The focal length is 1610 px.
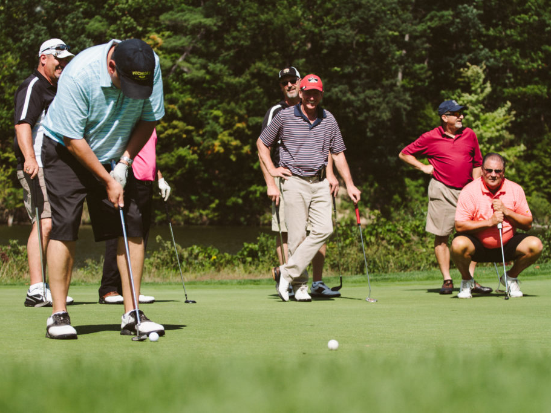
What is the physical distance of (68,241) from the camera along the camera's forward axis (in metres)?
9.41

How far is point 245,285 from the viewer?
68.4ft

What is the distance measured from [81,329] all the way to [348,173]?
20.2ft

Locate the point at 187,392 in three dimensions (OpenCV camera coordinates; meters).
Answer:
(-0.30, 0.64, 5.51)

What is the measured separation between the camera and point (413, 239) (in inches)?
1163

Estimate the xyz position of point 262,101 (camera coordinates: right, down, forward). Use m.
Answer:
(-0.64, -5.08, 77.68)

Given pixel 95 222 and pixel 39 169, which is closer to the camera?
pixel 95 222

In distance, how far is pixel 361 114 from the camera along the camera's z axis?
260ft

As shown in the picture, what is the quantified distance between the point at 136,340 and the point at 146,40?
71870 millimetres

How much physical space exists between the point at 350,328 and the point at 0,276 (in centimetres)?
1475

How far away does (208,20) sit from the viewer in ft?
258

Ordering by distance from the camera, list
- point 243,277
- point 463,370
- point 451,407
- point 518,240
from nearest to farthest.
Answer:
point 451,407
point 463,370
point 518,240
point 243,277

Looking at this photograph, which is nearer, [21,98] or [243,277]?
[21,98]

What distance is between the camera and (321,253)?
1622 centimetres

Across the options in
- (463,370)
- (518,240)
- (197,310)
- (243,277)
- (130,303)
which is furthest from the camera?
(243,277)

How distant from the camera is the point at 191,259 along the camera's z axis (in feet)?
94.1

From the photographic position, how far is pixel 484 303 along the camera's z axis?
1343 centimetres

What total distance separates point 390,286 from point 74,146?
1093cm

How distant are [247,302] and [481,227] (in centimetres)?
236

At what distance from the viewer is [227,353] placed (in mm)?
7628

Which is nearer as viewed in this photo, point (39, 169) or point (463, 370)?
point (463, 370)

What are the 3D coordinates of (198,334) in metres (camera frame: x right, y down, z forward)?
(-0.44, 0.73, 9.17)

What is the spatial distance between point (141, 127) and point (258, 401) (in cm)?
453
